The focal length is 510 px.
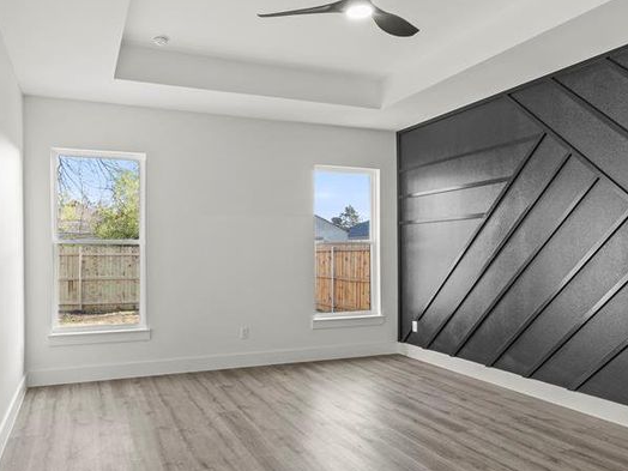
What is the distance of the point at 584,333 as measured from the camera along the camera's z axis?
3.99 m

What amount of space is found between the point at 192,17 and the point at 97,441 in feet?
10.0

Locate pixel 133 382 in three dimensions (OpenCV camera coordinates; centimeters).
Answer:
(-171, 139, 465)

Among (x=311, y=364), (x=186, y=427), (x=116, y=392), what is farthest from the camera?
(x=311, y=364)

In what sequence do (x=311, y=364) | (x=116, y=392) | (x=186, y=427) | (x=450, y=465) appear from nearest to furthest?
(x=450, y=465)
(x=186, y=427)
(x=116, y=392)
(x=311, y=364)

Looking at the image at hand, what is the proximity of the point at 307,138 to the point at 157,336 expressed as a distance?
8.79ft

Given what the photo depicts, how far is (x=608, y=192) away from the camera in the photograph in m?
3.88

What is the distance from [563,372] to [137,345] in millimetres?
3772

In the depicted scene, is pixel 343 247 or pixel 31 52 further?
pixel 343 247

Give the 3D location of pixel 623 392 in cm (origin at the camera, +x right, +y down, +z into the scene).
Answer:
(215, 110, 370)

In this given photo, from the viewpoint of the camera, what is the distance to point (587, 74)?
405 centimetres

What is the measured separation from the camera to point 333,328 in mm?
5836

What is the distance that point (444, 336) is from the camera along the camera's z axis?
5.47 metres

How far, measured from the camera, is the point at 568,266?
4.15 m

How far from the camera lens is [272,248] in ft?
18.1

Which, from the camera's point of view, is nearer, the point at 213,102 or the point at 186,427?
the point at 186,427

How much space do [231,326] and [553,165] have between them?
3326 millimetres

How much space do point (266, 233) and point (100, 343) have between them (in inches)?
79.5

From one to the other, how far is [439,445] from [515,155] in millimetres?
2651

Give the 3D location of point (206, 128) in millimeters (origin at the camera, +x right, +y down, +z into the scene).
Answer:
(-1125, -1099, 5247)

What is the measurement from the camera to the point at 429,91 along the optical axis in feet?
15.5

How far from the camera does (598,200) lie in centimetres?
395

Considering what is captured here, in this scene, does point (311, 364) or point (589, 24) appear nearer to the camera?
point (589, 24)
